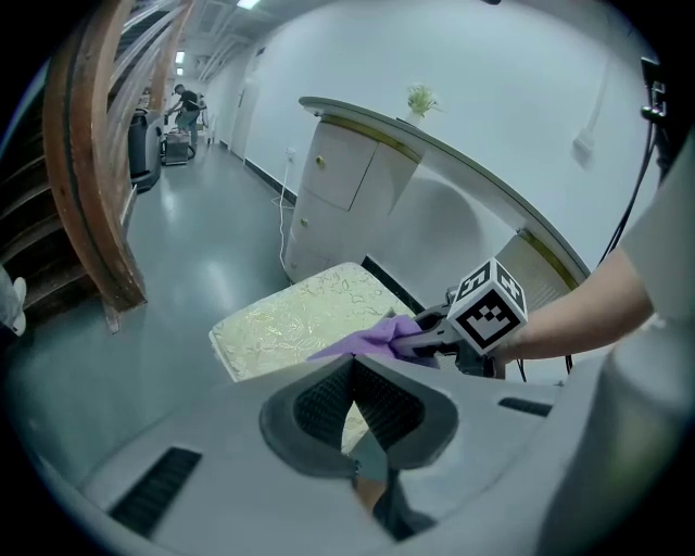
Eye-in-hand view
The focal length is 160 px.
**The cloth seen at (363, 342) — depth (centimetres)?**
23.0 centimetres or so.

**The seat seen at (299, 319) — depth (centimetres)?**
24.4 centimetres or so.

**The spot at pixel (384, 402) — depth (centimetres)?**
7.0 centimetres or so.

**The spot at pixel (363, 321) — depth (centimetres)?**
28.8 centimetres or so.

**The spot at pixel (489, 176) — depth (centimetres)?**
23.0 centimetres or so.

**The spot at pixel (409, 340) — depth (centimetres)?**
22.8 centimetres or so.

